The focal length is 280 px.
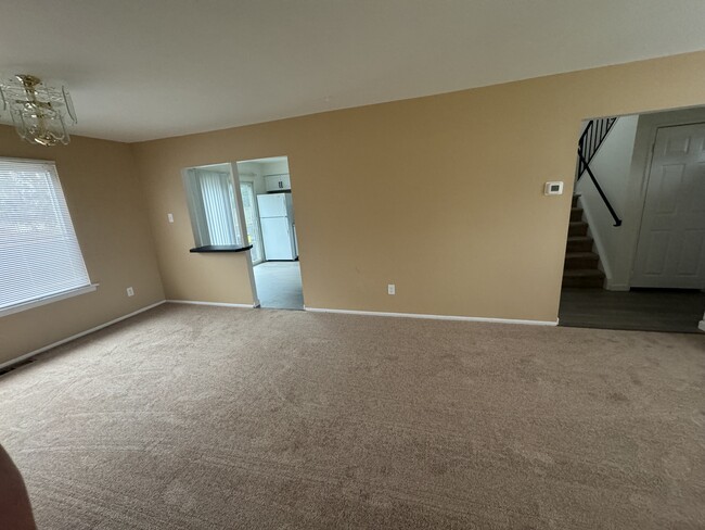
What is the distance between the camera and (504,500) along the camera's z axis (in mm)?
1305

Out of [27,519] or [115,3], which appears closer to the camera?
[27,519]

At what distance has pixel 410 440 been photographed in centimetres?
165

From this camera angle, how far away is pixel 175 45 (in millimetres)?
1639

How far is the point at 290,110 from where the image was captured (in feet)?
9.64

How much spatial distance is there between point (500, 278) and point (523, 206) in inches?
29.7

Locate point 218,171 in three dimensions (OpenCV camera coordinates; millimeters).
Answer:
(-2125, -1488, 4406)

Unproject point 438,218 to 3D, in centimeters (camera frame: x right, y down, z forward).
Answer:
(93, -49, 298)

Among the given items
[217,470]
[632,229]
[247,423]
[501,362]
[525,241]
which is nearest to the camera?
[217,470]

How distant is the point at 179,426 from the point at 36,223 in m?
2.90

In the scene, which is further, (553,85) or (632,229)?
(632,229)

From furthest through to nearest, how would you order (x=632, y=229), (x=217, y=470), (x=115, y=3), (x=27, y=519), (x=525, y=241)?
(x=632, y=229) → (x=525, y=241) → (x=217, y=470) → (x=115, y=3) → (x=27, y=519)

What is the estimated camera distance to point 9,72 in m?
1.83

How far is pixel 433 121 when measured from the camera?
2773mm

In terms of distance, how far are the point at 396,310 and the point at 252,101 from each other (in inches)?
105

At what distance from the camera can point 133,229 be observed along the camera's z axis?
3959 mm

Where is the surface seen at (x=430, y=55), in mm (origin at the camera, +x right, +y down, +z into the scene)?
(545, -1467, 1952)

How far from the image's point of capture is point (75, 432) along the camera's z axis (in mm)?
1890

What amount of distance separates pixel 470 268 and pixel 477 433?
1740mm

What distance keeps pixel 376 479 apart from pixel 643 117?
4.83m

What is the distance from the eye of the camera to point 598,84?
2.33 metres

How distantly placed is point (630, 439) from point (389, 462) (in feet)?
4.49

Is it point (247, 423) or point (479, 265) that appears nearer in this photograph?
point (247, 423)
